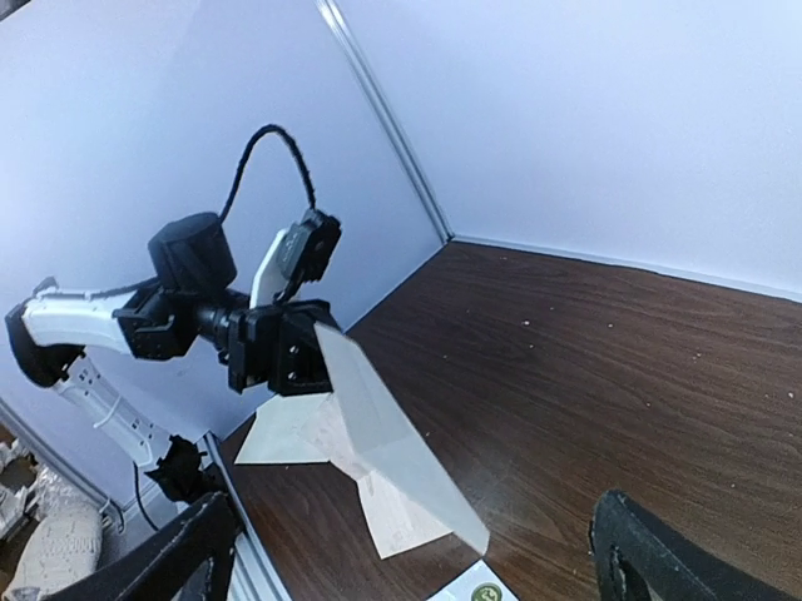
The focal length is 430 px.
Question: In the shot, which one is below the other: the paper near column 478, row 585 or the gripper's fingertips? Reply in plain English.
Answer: The paper near column 478, row 585 appears below the gripper's fingertips in the shot.

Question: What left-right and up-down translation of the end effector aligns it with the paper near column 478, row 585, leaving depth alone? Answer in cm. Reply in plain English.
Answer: Move 7.1 cm to the right and 33.2 cm down.

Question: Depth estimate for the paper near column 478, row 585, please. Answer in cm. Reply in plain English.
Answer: About 36.6 cm from the camera.

